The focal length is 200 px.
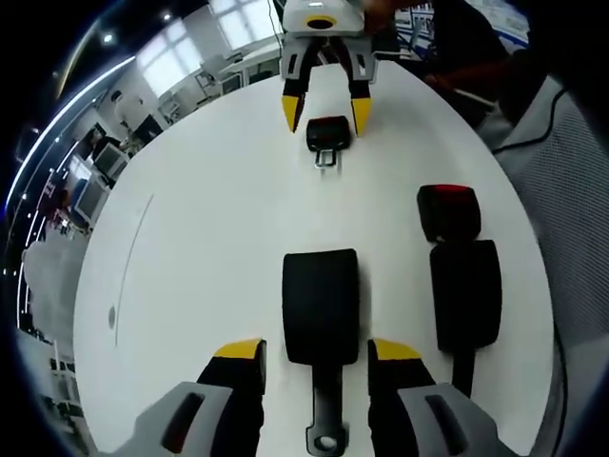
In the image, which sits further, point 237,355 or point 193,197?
point 193,197

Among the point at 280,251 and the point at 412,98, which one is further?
the point at 412,98

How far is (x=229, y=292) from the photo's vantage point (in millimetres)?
168

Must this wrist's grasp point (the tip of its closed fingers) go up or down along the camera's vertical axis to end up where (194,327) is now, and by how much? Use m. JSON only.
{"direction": "down", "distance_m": 0.026}

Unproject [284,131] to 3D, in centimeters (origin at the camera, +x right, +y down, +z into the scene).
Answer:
(-4.1, -15.3, 25.4)

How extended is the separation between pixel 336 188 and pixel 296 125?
4.09 inches

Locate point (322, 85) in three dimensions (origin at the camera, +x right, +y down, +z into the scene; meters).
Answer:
(0.018, -0.307, 0.312)

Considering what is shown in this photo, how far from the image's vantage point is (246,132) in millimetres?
279

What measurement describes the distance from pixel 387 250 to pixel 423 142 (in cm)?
15.1

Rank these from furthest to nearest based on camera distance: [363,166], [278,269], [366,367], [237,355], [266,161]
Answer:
[266,161] > [363,166] > [278,269] > [366,367] > [237,355]

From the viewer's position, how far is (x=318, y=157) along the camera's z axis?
210mm

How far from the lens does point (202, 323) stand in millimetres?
160

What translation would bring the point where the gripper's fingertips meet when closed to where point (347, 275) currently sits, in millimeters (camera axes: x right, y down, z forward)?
(18, -37, 7)

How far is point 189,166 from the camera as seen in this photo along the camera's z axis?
284mm

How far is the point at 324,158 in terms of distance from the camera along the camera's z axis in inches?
8.17

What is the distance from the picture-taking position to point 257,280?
0.17 meters

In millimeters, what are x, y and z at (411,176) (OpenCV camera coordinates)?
(98, -64, 177)

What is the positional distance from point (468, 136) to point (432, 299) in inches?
9.07

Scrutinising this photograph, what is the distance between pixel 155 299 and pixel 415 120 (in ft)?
1.34

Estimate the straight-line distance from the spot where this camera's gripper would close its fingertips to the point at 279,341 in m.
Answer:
0.04

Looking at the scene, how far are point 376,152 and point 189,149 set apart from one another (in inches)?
13.54

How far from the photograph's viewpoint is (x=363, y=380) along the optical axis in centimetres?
11.6

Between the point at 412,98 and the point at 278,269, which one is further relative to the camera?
the point at 412,98

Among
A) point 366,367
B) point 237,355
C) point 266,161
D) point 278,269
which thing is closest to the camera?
point 237,355

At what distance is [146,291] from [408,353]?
11.49 inches

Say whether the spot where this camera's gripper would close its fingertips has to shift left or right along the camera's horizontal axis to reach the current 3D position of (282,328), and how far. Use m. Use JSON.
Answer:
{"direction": "left", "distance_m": 0.027}

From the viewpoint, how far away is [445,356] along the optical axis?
0.11 m
